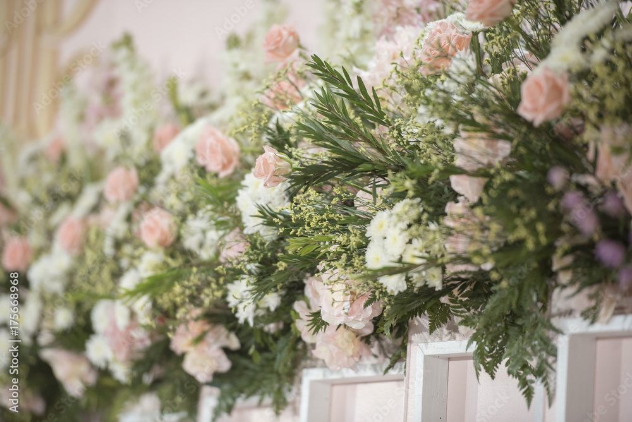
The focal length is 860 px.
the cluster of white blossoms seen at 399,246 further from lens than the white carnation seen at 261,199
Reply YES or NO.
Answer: NO
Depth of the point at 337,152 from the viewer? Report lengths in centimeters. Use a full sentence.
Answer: Along the camera's viewing axis, the point at 337,152 is 110.5 cm out.
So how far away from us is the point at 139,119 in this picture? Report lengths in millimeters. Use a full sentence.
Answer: The distance from the camera to the point at 139,119 is 1837 mm.
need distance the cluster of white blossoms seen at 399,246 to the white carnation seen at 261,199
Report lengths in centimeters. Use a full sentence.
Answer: Between the cluster of white blossoms seen at 399,246 and the white carnation seen at 261,199, the distance is 27.4 cm.
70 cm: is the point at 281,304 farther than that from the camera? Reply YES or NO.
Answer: YES
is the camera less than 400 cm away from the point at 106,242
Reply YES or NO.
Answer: YES
